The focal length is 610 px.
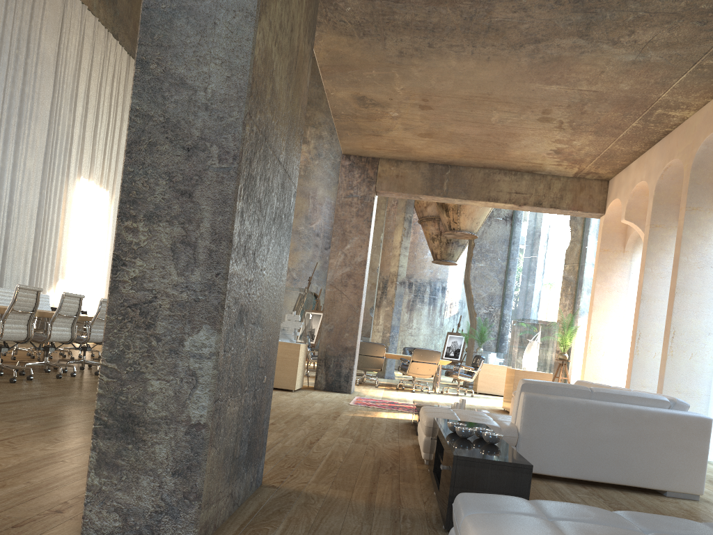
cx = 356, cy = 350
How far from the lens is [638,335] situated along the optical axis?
780 centimetres

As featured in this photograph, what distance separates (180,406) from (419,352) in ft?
32.3

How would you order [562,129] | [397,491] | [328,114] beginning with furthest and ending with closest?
1. [328,114]
2. [562,129]
3. [397,491]

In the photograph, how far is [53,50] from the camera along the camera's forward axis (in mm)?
14800

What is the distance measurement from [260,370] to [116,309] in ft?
2.86

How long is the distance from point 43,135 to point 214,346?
15253mm

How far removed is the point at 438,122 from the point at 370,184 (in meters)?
2.06

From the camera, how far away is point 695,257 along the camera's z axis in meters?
6.82

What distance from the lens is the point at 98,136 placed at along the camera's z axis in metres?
17.2

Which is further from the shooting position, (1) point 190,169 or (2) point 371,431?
(2) point 371,431

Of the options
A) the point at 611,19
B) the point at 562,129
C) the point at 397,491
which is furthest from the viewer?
the point at 562,129

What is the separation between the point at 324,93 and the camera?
23.8 m

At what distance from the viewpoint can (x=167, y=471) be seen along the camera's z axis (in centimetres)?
227

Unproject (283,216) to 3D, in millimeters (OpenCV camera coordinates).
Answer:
(-370, -672, 3086)

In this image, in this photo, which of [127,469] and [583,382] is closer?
[127,469]

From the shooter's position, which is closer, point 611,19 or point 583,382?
point 611,19

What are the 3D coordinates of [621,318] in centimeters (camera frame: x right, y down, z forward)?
(420, -50, 970)

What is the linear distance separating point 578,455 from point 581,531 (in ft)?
9.38

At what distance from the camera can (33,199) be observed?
14.7 metres

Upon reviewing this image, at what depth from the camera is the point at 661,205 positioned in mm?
7780

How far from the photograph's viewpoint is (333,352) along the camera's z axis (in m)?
9.95

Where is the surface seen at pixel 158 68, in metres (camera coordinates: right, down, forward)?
(-0.73, -1.04, 2.27)

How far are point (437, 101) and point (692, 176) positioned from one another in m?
3.02
